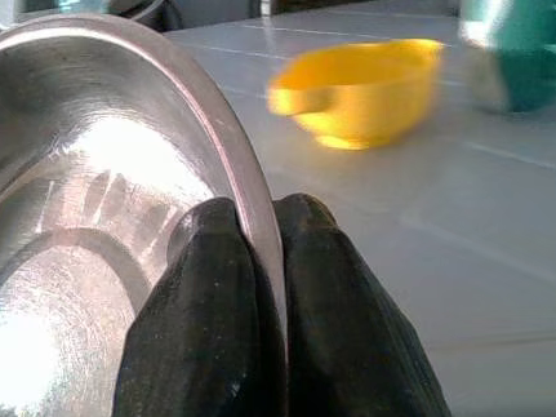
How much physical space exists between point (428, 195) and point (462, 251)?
0.052 metres

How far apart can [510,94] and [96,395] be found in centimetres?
36.1

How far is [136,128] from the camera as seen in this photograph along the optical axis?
13.6 cm

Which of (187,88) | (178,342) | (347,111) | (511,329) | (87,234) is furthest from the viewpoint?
(347,111)

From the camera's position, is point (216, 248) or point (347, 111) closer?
point (216, 248)

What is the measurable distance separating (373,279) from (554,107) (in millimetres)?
394

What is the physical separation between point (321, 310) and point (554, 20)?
36.3cm

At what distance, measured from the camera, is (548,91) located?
0.381 m

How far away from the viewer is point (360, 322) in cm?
6.5

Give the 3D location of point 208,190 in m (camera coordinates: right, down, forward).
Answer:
(-0.016, -0.004, 0.118)

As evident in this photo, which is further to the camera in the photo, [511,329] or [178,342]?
[511,329]

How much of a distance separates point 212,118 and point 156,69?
0.021m

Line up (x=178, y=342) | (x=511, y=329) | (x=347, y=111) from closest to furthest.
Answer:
(x=178, y=342), (x=511, y=329), (x=347, y=111)

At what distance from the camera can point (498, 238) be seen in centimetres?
28.1

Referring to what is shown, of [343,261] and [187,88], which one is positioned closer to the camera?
[343,261]

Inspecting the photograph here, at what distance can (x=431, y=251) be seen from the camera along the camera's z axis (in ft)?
0.898

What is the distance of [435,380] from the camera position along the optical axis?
0.065m

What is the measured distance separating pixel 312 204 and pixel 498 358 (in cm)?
16.2

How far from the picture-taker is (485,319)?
9.22 inches

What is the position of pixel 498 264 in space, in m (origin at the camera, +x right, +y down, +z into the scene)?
(0.105, 0.026, 0.264)

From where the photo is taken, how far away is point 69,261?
14.4 cm

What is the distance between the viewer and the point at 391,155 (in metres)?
0.363

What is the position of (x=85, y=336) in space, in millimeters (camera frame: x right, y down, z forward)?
(-49, 33, 130)
